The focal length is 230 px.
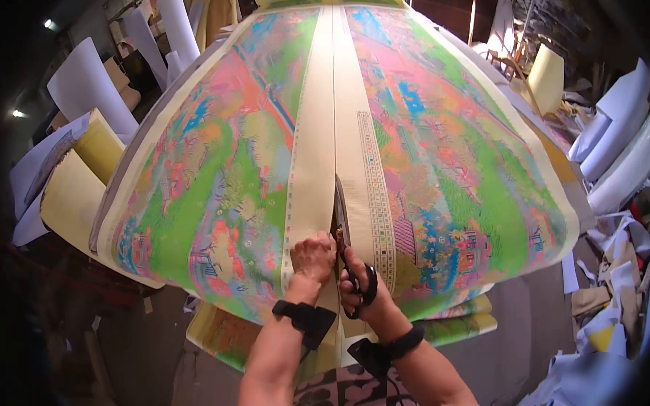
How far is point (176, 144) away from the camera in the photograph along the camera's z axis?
1.961 ft

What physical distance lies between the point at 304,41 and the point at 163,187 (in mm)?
897

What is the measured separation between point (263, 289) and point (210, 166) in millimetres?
351

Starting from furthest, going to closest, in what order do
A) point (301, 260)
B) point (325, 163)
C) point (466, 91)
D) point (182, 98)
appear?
point (182, 98) > point (466, 91) > point (325, 163) > point (301, 260)

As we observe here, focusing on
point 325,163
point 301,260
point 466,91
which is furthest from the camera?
point 466,91

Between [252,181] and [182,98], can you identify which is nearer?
[252,181]

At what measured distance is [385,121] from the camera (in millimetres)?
552

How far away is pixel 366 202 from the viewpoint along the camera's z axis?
0.415m

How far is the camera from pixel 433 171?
0.459 m

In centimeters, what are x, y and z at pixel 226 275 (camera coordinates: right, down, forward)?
(-18.7, 13.6, 37.9)

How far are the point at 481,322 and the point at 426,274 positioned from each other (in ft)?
2.603

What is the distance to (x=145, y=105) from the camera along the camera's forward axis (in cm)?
184.1

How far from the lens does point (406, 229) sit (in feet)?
1.253

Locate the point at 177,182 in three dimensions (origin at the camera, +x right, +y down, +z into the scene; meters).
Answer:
(-0.404, -0.055, 0.514)

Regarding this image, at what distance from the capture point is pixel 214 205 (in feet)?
1.534

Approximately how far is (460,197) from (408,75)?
566 millimetres

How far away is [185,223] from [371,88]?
26.00 inches

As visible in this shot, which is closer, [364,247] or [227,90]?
[364,247]

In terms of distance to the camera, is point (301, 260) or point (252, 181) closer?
point (301, 260)

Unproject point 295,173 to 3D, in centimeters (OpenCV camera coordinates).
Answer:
(-6.4, -6.3, 47.6)

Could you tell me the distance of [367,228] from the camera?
38.9 cm

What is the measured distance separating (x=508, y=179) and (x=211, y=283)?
0.742 m

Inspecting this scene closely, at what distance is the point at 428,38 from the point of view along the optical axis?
99.9cm
